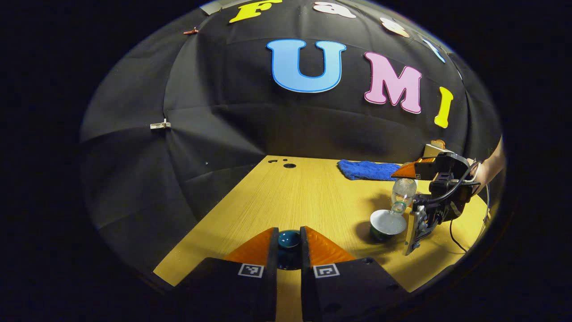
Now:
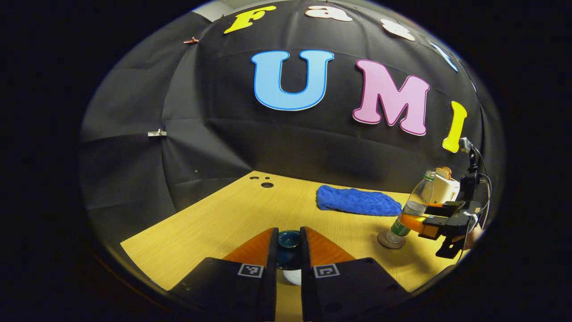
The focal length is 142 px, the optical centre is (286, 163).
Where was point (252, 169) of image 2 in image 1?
[265, 154]
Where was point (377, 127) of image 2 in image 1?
[384, 106]
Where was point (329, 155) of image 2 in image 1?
[344, 133]
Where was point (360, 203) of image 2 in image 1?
[379, 171]
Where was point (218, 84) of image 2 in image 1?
[227, 69]
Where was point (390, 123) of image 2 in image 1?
[393, 103]
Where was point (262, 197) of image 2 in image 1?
[293, 177]
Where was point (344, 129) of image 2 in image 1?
[356, 108]
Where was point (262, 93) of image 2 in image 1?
[281, 77]
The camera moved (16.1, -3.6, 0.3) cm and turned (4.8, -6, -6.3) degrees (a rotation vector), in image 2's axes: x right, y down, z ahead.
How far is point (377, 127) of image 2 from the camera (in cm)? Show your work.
Same point in image 1: (384, 106)
Lens distortion: too large to triangulate
Depth ≈ 46.0 cm
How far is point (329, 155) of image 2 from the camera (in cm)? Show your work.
Same point in image 1: (344, 133)
Lens distortion: too large to triangulate
Depth ≈ 57.2 cm
